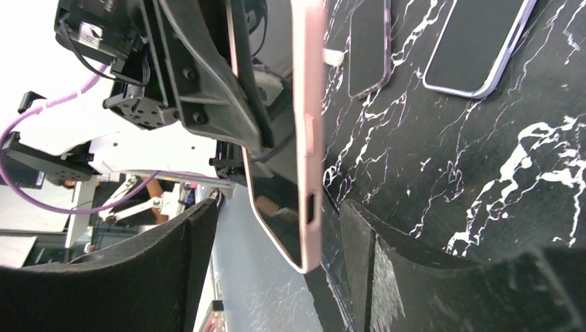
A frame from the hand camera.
The phone case located at (x=385, y=76) — depth? (in cm) Answer: 37.4
In this picture, the phone case located at (x=385, y=76) is left of the gripper or right? Answer: right
